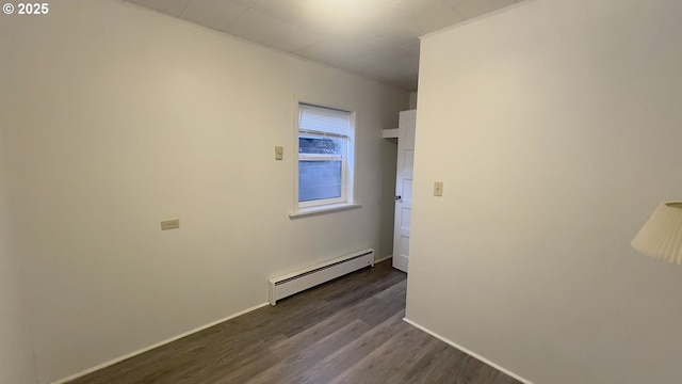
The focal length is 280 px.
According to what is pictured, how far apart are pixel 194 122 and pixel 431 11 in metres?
1.86

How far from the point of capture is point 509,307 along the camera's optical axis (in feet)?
6.30

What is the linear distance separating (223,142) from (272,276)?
1.37 meters

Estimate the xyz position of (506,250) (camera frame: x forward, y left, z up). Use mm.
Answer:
(1915, -1136, -398)

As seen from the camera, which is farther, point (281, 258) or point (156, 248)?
point (281, 258)

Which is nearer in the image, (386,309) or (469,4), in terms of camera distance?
(469,4)

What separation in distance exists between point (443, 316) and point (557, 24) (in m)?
2.14

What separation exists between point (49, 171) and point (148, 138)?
21.5 inches

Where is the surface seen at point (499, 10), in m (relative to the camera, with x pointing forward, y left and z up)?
(1.80, -1.02, 1.17)

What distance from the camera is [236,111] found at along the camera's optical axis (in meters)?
2.37

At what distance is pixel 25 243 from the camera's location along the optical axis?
1.60 metres

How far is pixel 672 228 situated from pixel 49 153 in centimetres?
278

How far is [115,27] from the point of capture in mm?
1770

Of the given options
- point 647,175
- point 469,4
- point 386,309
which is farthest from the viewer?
point 386,309

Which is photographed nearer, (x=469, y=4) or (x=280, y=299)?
(x=469, y=4)

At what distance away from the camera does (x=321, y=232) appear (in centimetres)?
318

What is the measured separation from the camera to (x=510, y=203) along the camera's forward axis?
1872 millimetres

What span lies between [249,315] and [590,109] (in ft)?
9.57

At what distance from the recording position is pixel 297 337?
227 centimetres

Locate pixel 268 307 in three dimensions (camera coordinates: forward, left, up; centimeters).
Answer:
(270, 71, -112)

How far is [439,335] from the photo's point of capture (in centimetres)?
232

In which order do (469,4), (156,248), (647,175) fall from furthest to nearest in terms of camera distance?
(156,248)
(469,4)
(647,175)

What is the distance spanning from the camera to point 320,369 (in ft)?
6.36
